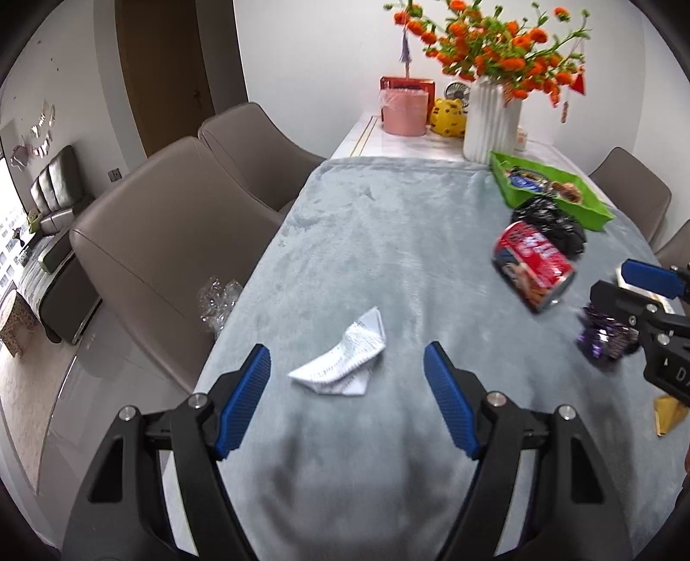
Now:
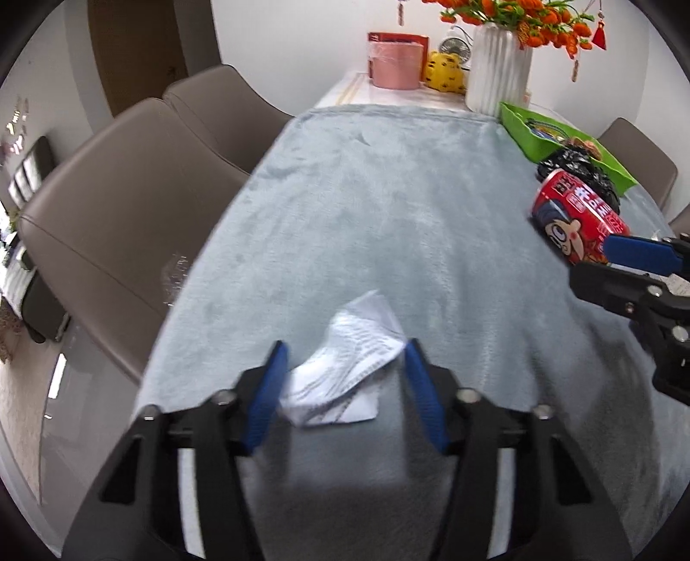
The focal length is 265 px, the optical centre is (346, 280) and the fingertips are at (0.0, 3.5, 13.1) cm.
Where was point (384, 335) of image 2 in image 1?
[374, 340]
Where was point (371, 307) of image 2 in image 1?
[372, 321]
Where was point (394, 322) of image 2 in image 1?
[383, 331]
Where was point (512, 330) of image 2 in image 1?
[460, 342]
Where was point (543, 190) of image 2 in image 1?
[501, 239]
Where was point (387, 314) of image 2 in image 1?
[380, 326]
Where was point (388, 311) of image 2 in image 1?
[381, 324]
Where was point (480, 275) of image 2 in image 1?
[443, 304]
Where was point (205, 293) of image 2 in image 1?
[254, 309]
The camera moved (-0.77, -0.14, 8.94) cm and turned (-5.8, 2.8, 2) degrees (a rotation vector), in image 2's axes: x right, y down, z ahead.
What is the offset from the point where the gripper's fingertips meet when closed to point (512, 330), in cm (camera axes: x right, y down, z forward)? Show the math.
In image 1: (460, 342)
Lens distortion: too large to triangulate
Depth ~ 13.7 cm
Right of the camera ~ 10.2 cm
Down from the camera ~ 3.1 cm
Offset = (right, down, depth) - fingertips = (10.2, 3.1, 13.7) - (0.0, 3.5, 13.1) = (10.2, -0.4, 0.6) cm
Between the fingers? no
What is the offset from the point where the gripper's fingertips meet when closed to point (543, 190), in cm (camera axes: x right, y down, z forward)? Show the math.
In image 1: (501, 239)
Lens distortion: too large to triangulate
Depth ~ 16.4 cm
Right of the camera ~ 16.3 cm
Down from the camera ~ -7.4 cm
Offset = (right, down, depth) - fingertips = (16.3, -7.4, 16.4) - (0.0, 3.5, 13.1) = (16.3, -10.9, 3.3) cm
Between the fingers? no
